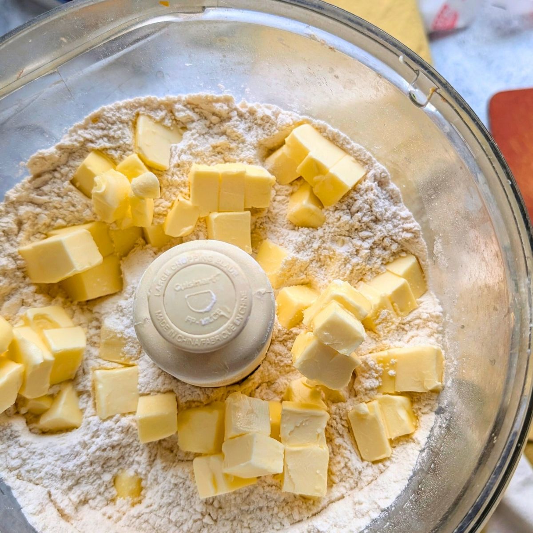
Prompt: Sanity check: how long is the butter cube seen at x=60, y=256 really?
Response: approximately 2.4 centimeters

Prompt: How wide does the butter cube seen at x=60, y=256 measure?
Response: approximately 1.4 centimeters

